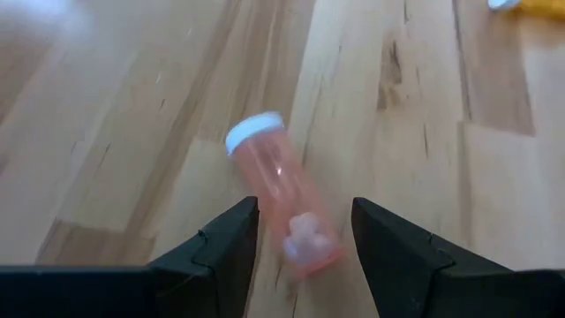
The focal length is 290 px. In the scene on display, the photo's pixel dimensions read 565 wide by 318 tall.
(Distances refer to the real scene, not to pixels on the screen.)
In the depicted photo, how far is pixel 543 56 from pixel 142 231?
0.792 ft

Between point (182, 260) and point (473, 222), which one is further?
point (473, 222)

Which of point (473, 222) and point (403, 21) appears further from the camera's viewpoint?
point (403, 21)

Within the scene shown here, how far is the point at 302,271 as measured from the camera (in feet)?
0.390

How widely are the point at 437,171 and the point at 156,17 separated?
0.567ft

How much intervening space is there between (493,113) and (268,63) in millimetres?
126

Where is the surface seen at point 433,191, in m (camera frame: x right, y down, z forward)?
(0.071, 0.014, 0.136)

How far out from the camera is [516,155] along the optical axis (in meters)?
0.146

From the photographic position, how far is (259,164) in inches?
4.75

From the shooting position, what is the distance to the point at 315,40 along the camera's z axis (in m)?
0.164

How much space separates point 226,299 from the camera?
0.211 feet

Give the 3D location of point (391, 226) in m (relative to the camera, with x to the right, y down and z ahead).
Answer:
(0.030, 0.018, 0.080)

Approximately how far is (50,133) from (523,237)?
0.225 meters

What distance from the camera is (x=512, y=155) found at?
0.478ft

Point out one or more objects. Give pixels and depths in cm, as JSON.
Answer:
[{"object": "pink bottle", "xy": [282, 203], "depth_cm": 12.7}]

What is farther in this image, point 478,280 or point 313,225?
point 313,225

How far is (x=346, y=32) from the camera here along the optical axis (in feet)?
0.549

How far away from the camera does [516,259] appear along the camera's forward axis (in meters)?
0.127
